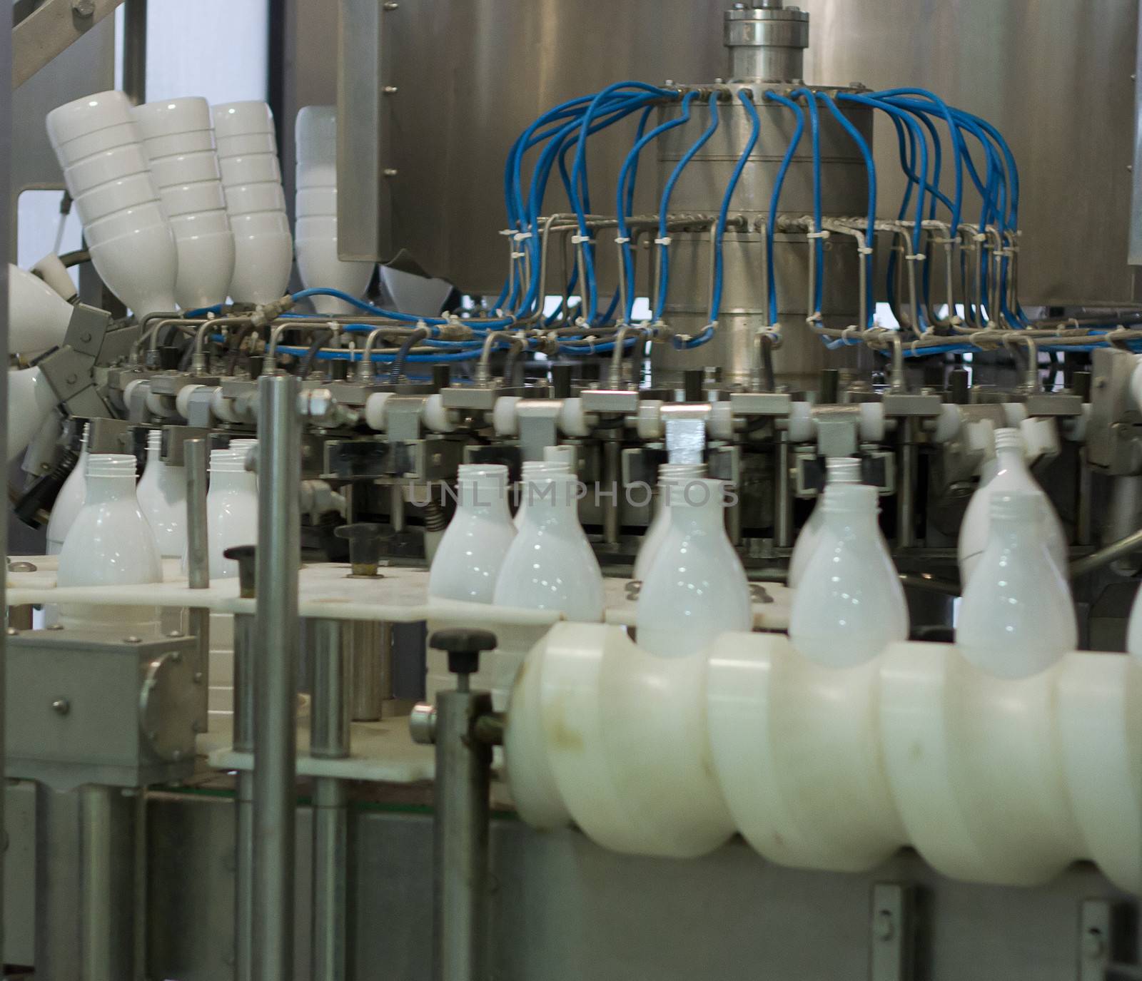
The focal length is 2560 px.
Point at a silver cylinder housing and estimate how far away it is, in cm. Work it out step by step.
Position in the image: (753, 239)
Opposite edges: (741, 383), (782, 90)
Size in pixels = sqrt((782 - 741)^2 + (383 - 90)^2) = 296 px
True size ≈ 46.8 cm
Distance from the camera = focal length * true size / size in pixels = 2560 * 46.8 / 296 = 404.8 cm
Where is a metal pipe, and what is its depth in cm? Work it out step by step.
Position in the image: (199, 561)
Opposite edges: (194, 440), (203, 725)
Size in pixels = sqrt((203 - 194)^2 + (725 - 440)^2) = 285 px
True size ≈ 34.9 cm
Distance from the camera = focal length * true size / size in pixels = 2560 * 34.9 / 285 = 313.5 cm
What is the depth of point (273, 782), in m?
2.909
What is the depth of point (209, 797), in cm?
314.4
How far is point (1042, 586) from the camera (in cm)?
280.7
